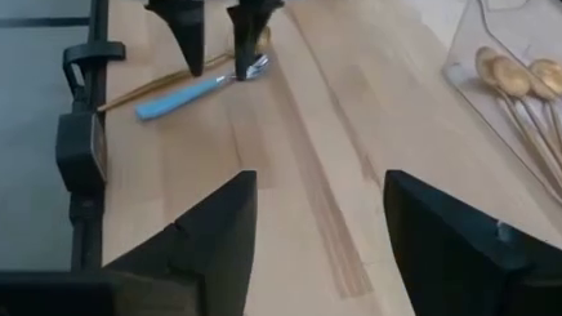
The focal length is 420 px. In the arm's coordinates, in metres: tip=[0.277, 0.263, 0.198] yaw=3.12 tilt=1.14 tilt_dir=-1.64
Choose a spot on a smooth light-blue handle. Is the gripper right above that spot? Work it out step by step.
Smooth light-blue handle: pixel (152, 110)
Spot straight below the gripper: below the picture
Offset right in the picture ≈ -0.108 m
Offset up in the picture ≈ 0.210 m
Picture right, in the arm's axes = (cos(yaw), sin(yaw)) = (cos(3.12), sin(3.12)) = (-1.000, 0.022)
Picture up, in the arm's axes = (-sin(yaw), cos(yaw)) = (-0.022, -1.000)
Move = offset right × picture right + offset up × picture up = -0.108 × (-1.000, 0.022) + 0.210 × (-0.022, -1.000) = (0.103, -0.212) m
Goal = tip + move = (0.277, 0.263) + (0.103, -0.212) = (0.380, 0.051) m
Distance to move = √(0.103² + (-0.212)²) = 0.236 m
Lined up (within 0.02 m)? 0.236 ≥ 0.02, so no
